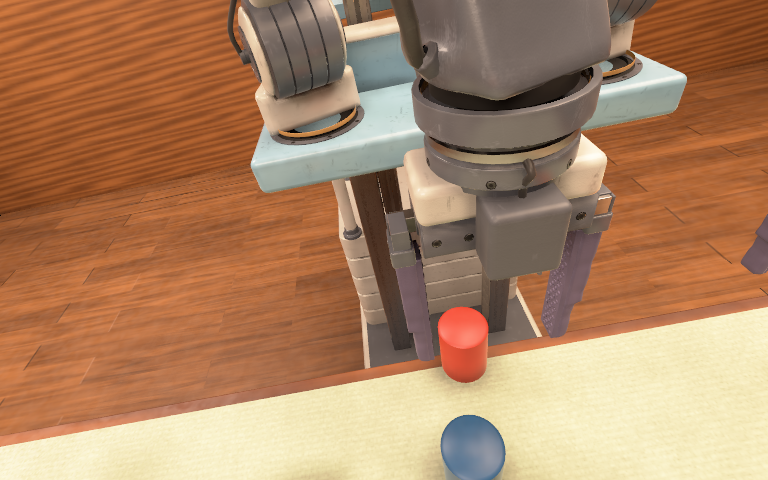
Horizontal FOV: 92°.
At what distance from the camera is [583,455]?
0.400m

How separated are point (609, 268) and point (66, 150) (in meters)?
3.409

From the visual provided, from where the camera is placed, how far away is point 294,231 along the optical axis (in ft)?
6.844

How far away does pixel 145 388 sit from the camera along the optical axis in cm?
147.7

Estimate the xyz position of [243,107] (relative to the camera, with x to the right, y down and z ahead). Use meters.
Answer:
(-0.957, -0.902, 2.515)

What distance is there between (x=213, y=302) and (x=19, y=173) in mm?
2149

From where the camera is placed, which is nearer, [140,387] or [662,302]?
[662,302]

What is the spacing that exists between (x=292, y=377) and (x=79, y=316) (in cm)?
126.8

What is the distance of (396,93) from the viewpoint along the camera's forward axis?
53.9 centimetres

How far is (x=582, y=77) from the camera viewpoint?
14.1 cm

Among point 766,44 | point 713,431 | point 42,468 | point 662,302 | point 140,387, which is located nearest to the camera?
point 713,431

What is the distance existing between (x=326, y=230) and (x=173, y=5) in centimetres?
155.9

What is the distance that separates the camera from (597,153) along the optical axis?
0.498ft

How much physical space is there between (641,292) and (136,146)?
3.116m

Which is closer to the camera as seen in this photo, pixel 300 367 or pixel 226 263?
pixel 300 367

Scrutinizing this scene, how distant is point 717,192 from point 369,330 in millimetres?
1811

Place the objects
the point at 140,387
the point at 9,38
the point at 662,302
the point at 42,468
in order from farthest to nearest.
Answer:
the point at 9,38
the point at 140,387
the point at 662,302
the point at 42,468

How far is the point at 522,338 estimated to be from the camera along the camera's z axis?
113.1 centimetres

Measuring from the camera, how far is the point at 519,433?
42.6cm

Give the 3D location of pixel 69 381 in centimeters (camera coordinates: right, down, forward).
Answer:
(-133.2, 59.9, 156.4)

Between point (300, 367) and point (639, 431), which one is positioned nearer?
point (639, 431)

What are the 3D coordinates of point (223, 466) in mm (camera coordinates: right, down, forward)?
(-197, 277, 452)

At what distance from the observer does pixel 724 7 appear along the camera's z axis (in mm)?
2419
